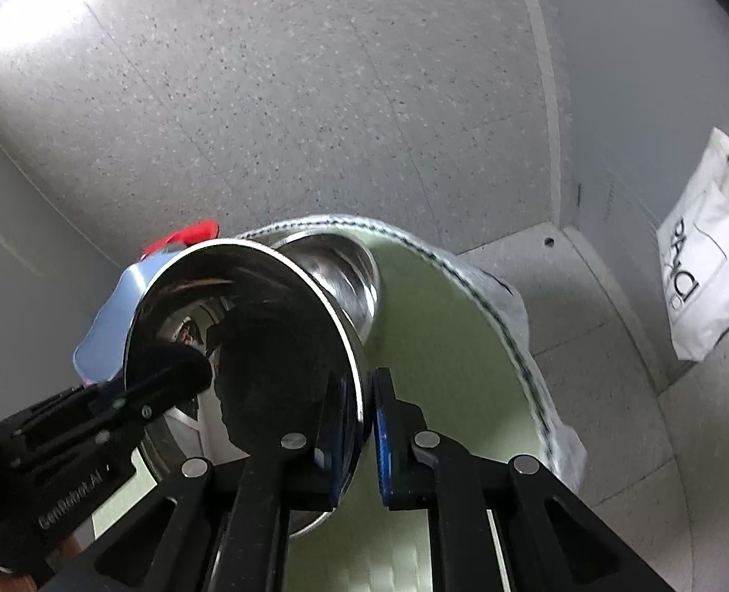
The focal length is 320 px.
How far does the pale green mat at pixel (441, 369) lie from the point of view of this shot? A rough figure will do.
about 8 in
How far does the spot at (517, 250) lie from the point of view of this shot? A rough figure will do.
about 50 in
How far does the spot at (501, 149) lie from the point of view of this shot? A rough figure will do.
about 40 in
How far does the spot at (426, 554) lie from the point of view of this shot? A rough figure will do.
about 6 in
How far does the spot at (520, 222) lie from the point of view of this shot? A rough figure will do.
about 51 in
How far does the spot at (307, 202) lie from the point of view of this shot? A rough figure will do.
about 43 in
